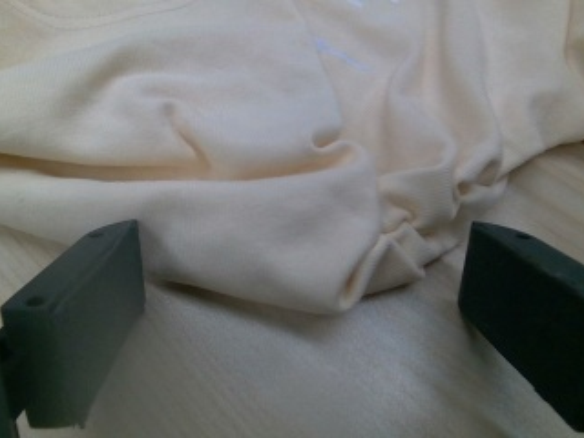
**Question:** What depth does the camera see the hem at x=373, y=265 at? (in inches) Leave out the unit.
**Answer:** 3

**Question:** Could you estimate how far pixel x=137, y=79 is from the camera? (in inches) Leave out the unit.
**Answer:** 4

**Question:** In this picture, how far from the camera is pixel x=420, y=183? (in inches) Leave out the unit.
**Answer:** 4

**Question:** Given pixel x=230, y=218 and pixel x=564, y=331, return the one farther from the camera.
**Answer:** pixel x=230, y=218

